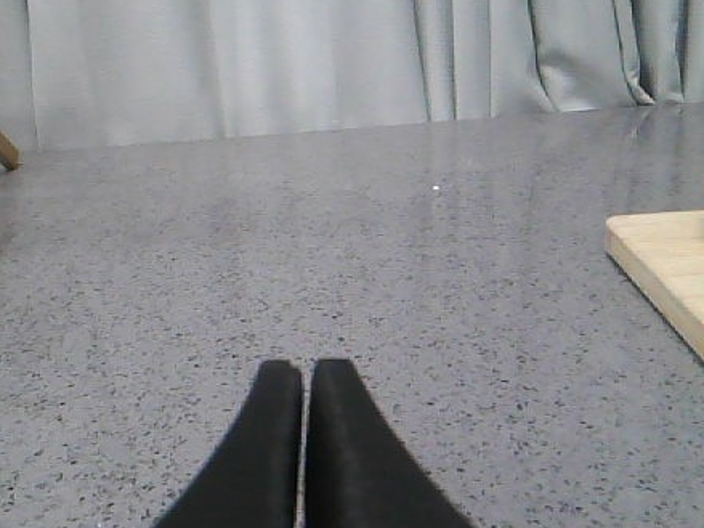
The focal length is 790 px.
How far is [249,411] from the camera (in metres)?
0.095

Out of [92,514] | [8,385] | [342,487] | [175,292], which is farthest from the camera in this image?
[175,292]

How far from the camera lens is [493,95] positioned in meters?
0.736

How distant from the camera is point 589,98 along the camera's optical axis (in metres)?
0.746

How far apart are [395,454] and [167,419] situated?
23.8 centimetres

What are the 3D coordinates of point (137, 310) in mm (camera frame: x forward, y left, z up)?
(398, 109, -23)

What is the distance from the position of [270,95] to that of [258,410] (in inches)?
25.70

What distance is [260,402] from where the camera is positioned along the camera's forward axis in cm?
9.8

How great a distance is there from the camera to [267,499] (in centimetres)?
7.6

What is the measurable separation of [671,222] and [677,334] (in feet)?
0.278

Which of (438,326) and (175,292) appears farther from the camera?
(175,292)

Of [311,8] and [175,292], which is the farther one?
[311,8]

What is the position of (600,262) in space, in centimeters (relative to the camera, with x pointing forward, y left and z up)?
(41.2, -12.6, 0.1)

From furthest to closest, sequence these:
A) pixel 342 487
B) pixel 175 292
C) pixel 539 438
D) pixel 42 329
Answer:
pixel 175 292 → pixel 42 329 → pixel 539 438 → pixel 342 487

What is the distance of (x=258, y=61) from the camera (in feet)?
2.325

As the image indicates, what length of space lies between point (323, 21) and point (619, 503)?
54.2 centimetres

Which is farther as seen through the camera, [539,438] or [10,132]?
[10,132]

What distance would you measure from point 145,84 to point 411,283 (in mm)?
407

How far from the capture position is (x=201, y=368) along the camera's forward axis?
342 mm

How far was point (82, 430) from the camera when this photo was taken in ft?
1.000

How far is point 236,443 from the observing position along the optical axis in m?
0.087

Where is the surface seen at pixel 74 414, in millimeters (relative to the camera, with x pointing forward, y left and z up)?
(315, 110, -59)

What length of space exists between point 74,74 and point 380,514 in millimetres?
695
